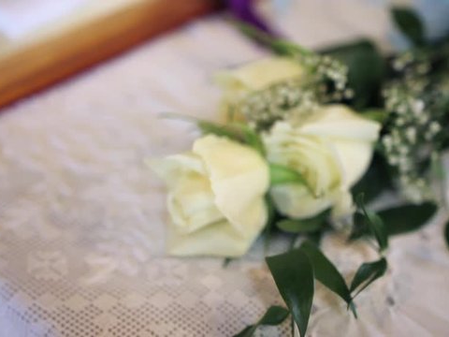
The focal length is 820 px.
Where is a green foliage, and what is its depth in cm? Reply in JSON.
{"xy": [327, 272], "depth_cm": 37.3}
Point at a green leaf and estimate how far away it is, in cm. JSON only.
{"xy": [397, 219], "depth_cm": 42.2}
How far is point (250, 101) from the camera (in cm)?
42.9
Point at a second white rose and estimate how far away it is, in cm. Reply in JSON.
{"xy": [321, 160], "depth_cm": 38.4}
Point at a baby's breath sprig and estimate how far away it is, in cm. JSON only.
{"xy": [417, 116], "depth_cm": 42.5}
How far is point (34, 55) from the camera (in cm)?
49.1
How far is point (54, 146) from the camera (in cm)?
45.7
